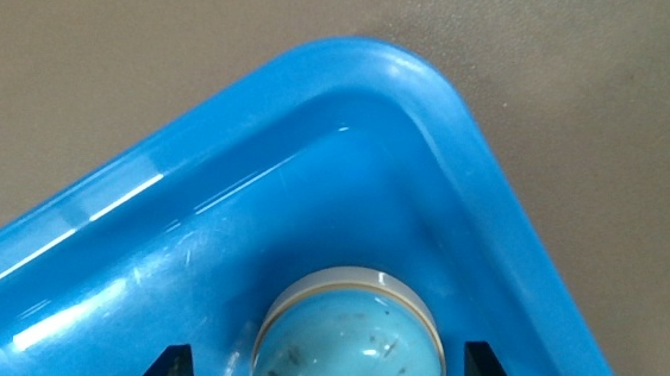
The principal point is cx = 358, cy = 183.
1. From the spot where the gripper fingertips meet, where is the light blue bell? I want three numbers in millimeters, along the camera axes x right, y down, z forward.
[10, -20, -36]
